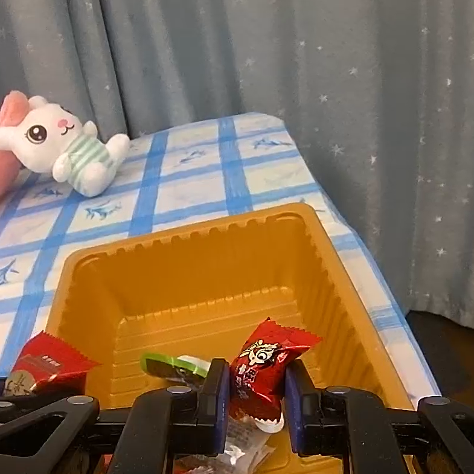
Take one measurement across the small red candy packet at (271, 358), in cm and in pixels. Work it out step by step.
Actual span ≈ 3.1 cm
Edges: (243, 414), (288, 327)
Span in the image = sqrt((288 - 243)^2 + (414 - 327)^2) = 98 px
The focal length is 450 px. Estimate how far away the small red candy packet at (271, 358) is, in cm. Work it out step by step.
Distance = focal length * actual span / span in the image = 450 * 3.1 / 98 = 14.2 cm
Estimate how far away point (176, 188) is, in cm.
56.5
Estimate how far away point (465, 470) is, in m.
0.06
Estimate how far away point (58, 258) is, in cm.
47.4
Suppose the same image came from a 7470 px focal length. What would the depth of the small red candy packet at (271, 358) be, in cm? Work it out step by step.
Distance = focal length * actual span / span in the image = 7470 * 3.1 / 98 = 236.3 cm
